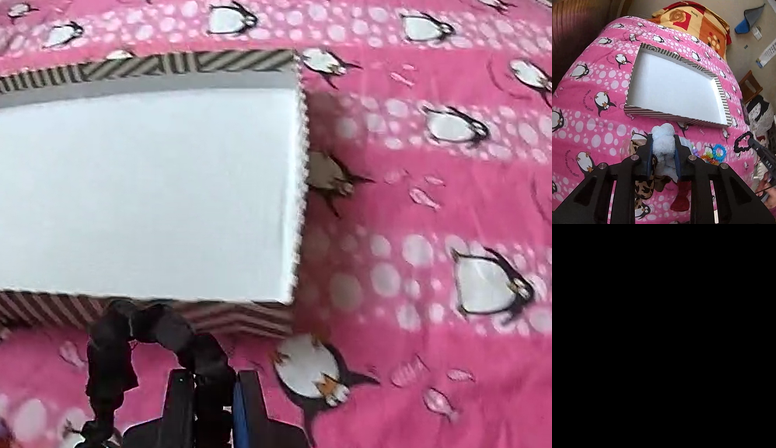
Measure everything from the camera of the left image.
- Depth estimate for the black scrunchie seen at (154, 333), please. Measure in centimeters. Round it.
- The black scrunchie seen at (154, 333) lies at roughly 14 cm from the camera.
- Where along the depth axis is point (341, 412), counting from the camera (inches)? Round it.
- Point (341, 412) appears at a camera distance of 8 in.
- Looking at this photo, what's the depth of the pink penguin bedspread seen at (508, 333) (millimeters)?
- Along the camera's viewing axis, the pink penguin bedspread seen at (508, 333) is 237 mm out.
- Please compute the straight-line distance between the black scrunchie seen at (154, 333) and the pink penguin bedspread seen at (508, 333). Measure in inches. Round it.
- From the black scrunchie seen at (154, 333) to the pink penguin bedspread seen at (508, 333) it is 8 in.
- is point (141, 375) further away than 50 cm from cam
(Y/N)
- N
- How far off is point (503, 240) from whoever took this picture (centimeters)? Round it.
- Measured from the camera, point (503, 240) is 28 cm away.
